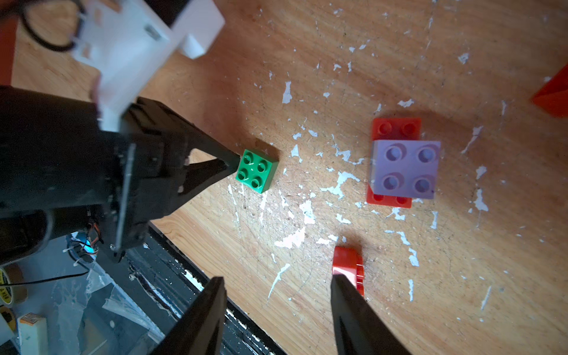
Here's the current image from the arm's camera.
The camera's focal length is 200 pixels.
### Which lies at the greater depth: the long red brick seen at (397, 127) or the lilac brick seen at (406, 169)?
the long red brick

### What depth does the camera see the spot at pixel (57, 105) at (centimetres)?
about 10cm

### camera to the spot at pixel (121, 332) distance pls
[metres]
about 0.33m

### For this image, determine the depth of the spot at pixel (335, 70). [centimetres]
about 18cm

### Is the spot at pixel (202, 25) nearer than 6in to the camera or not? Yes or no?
yes

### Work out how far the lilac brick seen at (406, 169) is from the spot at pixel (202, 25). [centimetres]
about 14cm

